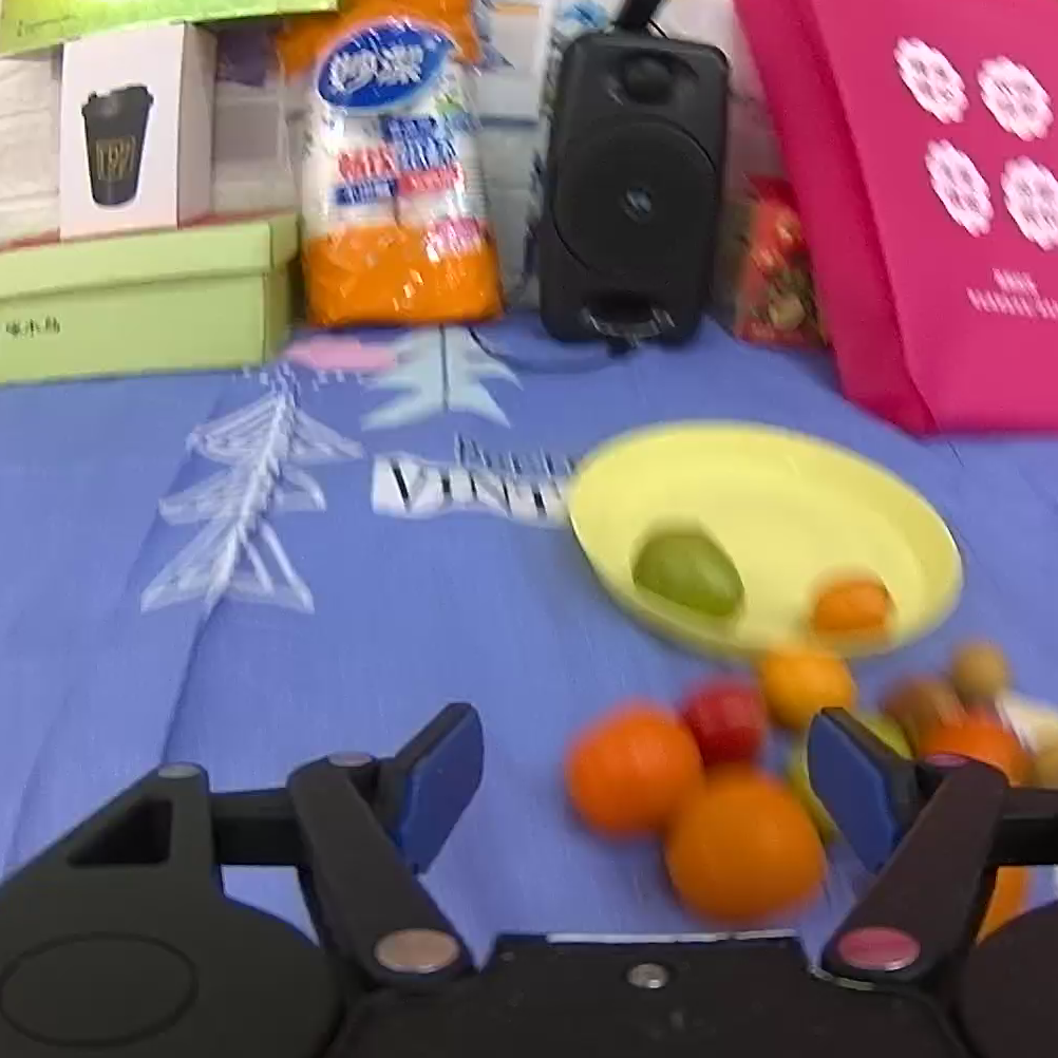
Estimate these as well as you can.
the green fruit at (685, 572), width
3.0 centimetres
Quick one: the orange packet at (397, 161) or the yellow plate at (826, 489), which is farther out from the camera?
the orange packet
Let me know the length of the green fruit at (685, 572).
4.4 centimetres
Who's closer to the camera, the green box at (108, 303) or the pink tote bag at (943, 183)?
the green box
Work out how far the small orange at (848, 603) is from the orange packet at (397, 161).
43.7 centimetres
